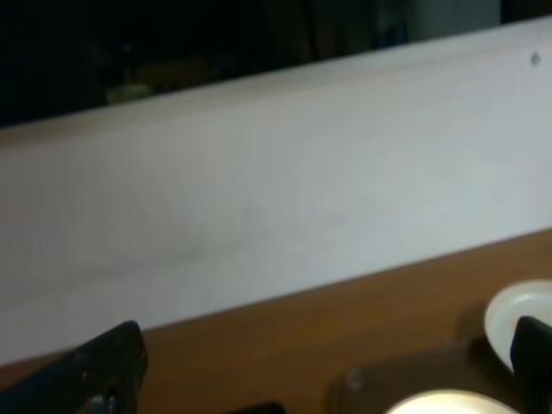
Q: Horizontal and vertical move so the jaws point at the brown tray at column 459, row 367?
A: Approximately 16.4 cm right and 32.0 cm down.
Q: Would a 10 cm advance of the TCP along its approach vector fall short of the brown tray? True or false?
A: True
